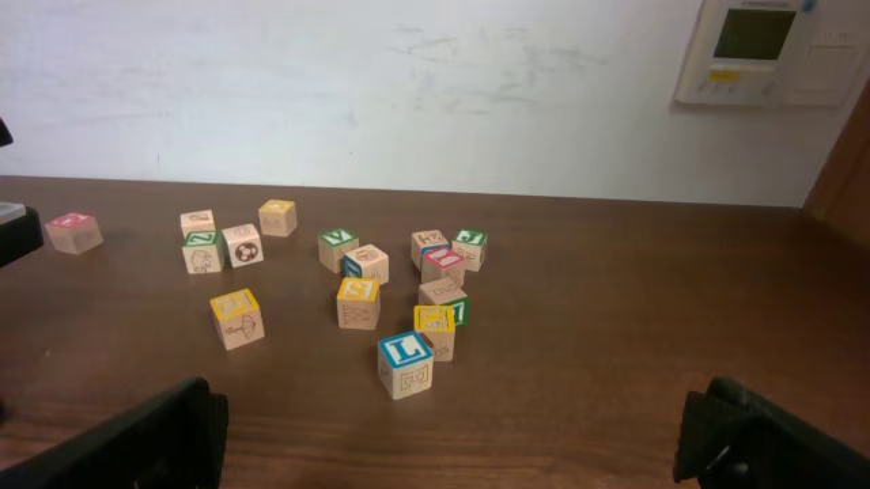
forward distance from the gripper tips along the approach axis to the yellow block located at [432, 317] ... 21.2 centimetres
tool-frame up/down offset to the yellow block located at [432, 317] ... 12.1 centimetres down
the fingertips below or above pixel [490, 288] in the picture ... below
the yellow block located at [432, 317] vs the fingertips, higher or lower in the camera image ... higher
